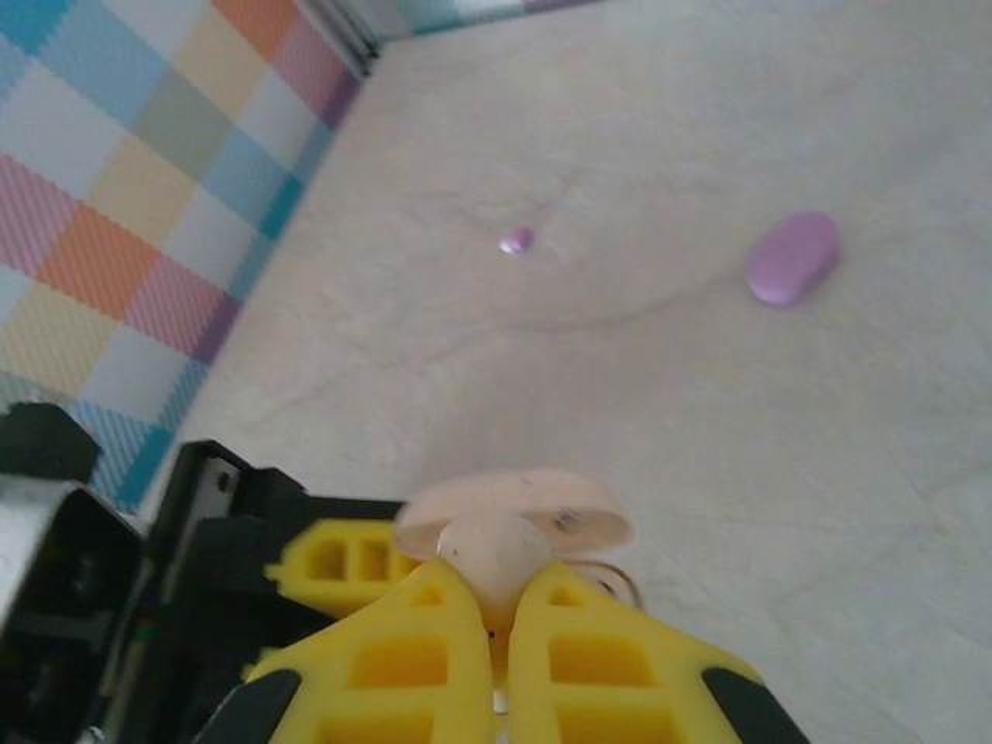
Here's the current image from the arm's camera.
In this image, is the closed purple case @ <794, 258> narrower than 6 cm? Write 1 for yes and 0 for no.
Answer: 1
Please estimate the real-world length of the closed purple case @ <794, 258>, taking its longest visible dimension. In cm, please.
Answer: Approximately 6.2 cm.
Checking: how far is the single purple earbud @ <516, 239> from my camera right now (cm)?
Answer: Approximately 50.0 cm.
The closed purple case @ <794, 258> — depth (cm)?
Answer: Approximately 36.4 cm.
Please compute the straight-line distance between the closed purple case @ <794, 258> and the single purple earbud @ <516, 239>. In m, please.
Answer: Approximately 0.214 m.
